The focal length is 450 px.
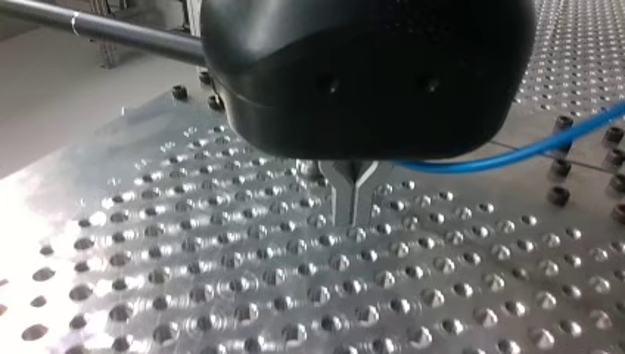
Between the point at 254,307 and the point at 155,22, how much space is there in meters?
2.230

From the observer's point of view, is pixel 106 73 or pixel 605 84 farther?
pixel 106 73

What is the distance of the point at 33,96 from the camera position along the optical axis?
1.778 meters

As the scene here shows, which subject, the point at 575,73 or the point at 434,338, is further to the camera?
the point at 575,73

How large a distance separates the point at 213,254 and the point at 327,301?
2.13 inches

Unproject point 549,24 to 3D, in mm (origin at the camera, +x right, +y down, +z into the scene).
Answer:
(251, -175, 485)

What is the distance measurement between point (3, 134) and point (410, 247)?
1.785 metres

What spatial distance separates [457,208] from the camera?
22.5 cm

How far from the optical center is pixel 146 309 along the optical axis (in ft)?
0.551

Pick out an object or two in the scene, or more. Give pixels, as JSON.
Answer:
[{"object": "cable", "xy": [518, 155]}]

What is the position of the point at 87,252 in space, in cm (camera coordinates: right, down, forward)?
(-9.6, 2.8, 19.0)

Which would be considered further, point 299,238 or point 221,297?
point 299,238

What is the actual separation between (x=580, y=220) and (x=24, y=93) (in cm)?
207.6

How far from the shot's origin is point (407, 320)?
16.9 cm

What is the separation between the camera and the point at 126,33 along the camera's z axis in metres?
0.499

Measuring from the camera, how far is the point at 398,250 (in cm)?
19.9

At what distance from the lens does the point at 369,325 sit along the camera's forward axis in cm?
16.7

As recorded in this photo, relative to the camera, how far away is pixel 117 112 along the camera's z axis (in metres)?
1.710
